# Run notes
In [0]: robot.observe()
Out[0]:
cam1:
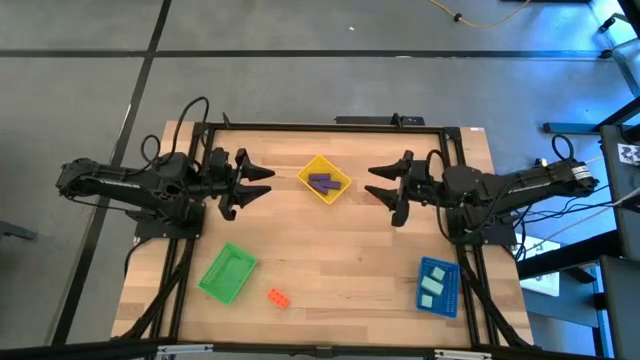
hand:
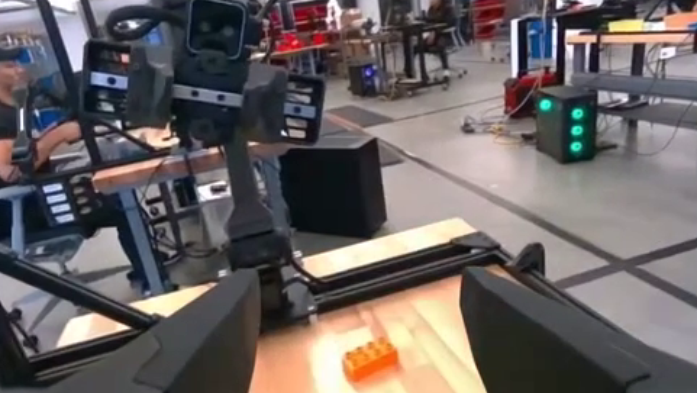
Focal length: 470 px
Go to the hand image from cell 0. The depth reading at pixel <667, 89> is three hundred thirteen centimetres.
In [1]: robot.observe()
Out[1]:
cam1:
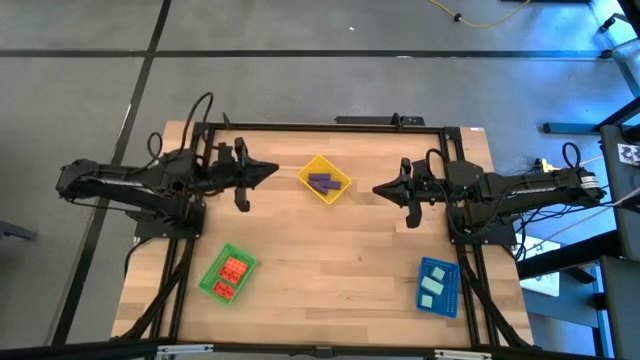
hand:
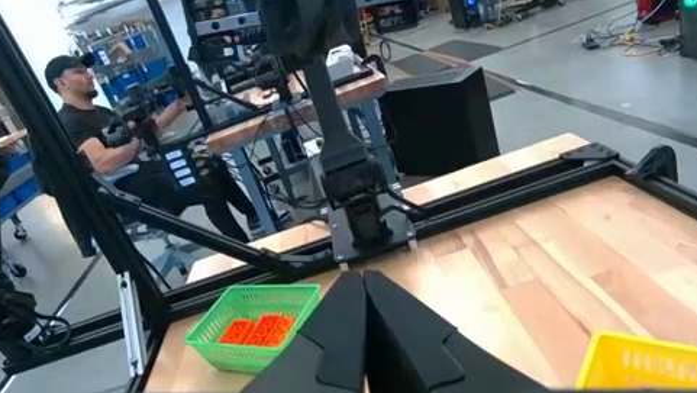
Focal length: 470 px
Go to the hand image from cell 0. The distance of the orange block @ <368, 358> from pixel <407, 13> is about five hundred sixty-seven centimetres.
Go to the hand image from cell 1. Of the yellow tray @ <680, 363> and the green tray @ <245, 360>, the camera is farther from the green tray.
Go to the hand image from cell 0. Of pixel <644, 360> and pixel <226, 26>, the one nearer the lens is pixel <644, 360>.
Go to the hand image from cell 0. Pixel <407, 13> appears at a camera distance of five hundred sixty-seven centimetres.
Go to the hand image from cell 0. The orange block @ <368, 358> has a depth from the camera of fifty-six centimetres.
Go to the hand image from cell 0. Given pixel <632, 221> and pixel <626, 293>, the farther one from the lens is pixel <632, 221>.
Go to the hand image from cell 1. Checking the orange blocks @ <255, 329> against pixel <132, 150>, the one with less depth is the orange blocks @ <255, 329>.
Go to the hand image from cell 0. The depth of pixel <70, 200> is one hundred seventy-two centimetres.
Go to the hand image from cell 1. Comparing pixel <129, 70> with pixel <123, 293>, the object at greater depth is pixel <129, 70>.
